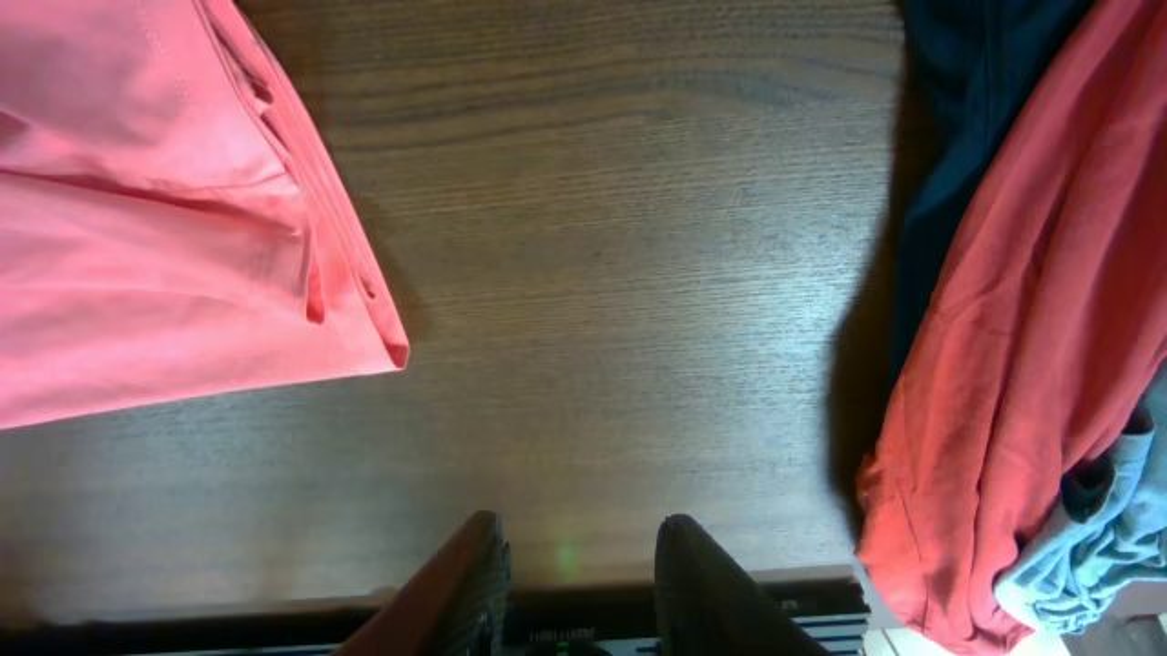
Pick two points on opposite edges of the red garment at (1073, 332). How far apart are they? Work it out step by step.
True size ≈ 8.2 cm
Opposite edges: (942, 275), (1154, 368)
Size in pixels = √((1154 - 942)² + (368 - 275)²) = 232 px
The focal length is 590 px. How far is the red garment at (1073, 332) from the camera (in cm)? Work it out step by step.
Depth = focal length × true size / size in pixels = 590 × 8.2 / 232 = 20.9 cm
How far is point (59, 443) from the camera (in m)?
0.324
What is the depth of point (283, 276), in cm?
26.1
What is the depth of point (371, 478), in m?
0.336
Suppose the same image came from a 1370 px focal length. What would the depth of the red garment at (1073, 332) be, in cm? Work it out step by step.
Depth = focal length × true size / size in pixels = 1370 × 8.2 / 232 = 48.4 cm
